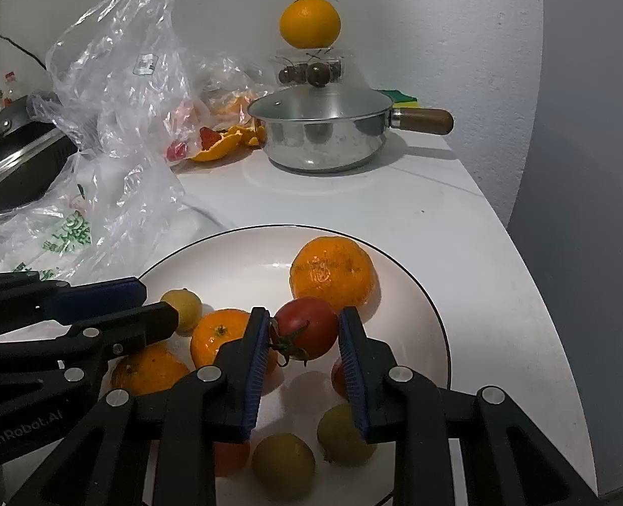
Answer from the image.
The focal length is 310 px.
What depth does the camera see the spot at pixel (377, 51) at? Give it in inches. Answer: 18.9
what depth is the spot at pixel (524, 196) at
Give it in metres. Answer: 0.405
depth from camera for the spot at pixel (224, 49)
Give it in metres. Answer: 0.498
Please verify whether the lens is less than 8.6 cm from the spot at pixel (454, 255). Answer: No.
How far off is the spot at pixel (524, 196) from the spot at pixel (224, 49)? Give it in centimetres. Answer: 60.9
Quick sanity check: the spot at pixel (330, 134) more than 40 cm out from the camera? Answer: No.
